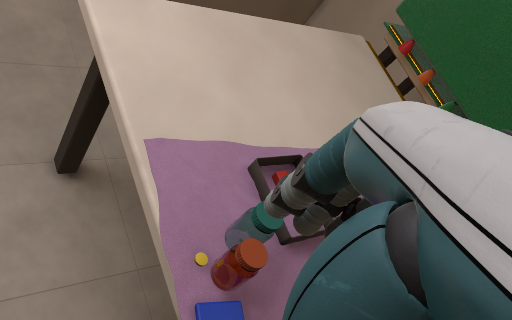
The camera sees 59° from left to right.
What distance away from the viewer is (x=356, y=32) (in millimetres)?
2657

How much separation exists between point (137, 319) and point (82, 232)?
1.124 ft

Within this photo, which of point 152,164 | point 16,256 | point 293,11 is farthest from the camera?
point 293,11

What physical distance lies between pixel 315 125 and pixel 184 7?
0.495 m

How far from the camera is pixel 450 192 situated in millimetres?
76

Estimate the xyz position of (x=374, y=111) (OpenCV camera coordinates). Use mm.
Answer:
(34, -14, 129)

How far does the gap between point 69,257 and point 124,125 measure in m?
0.713

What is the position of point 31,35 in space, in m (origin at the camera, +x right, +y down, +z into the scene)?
(-0.919, -0.510, 1.838)

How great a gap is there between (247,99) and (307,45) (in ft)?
1.434

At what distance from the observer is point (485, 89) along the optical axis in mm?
1456

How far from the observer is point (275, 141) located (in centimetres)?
115.2

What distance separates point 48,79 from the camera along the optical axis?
5.794 feet

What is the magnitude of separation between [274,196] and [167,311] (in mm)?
1438

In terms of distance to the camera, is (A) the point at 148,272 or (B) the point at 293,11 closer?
(A) the point at 148,272

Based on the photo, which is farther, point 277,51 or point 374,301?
point 277,51

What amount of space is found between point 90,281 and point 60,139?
54.6 cm

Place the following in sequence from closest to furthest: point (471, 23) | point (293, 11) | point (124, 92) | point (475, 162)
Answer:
point (475, 162) < point (124, 92) < point (471, 23) < point (293, 11)

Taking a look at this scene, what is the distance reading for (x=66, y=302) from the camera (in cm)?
136.6

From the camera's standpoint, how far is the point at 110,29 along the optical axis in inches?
41.59

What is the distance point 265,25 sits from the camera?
143.2 centimetres

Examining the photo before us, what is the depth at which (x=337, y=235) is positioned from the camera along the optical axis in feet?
0.312

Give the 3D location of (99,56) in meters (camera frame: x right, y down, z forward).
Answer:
(-0.356, -0.235, 1.020)

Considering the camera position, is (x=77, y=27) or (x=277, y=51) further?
(x=77, y=27)
